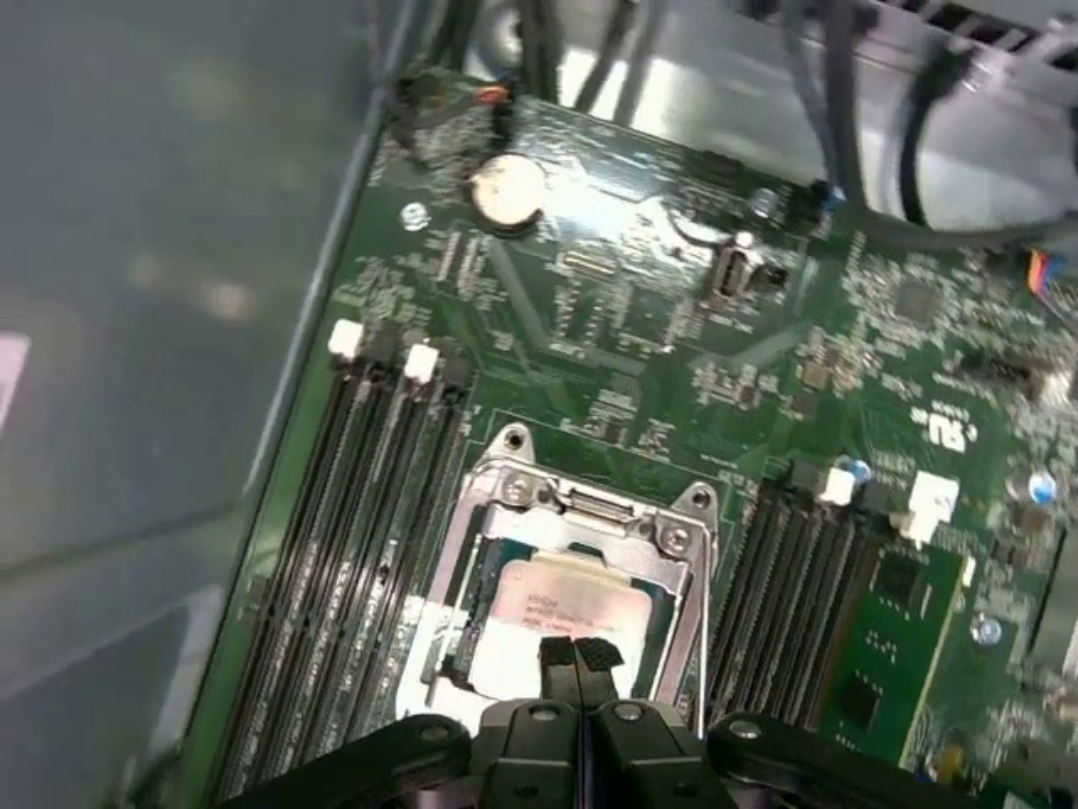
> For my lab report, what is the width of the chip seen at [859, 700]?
1 cm or so.
